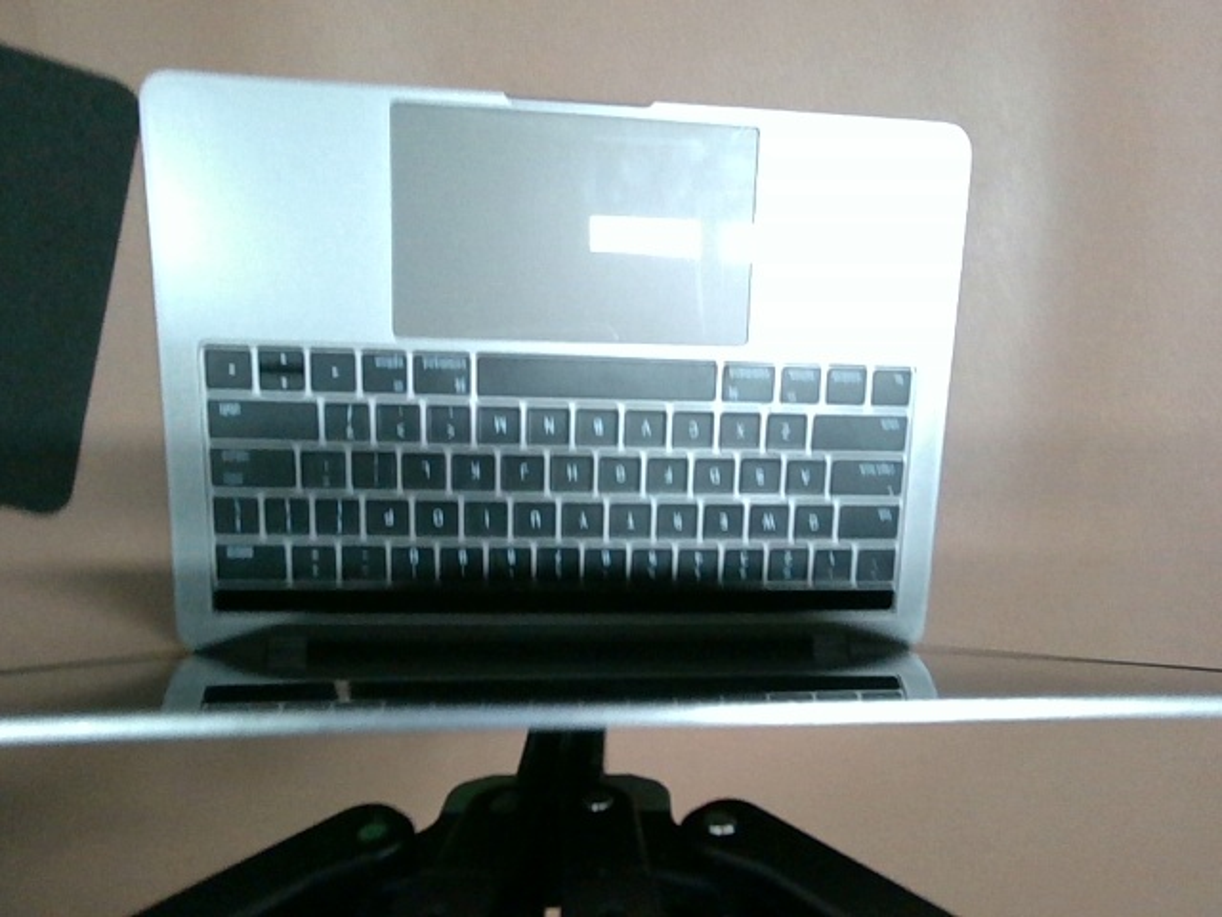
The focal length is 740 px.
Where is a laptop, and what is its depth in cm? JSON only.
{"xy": [524, 367], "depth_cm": 28.1}
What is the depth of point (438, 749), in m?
0.308
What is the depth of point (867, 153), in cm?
28.3
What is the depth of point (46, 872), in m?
0.300
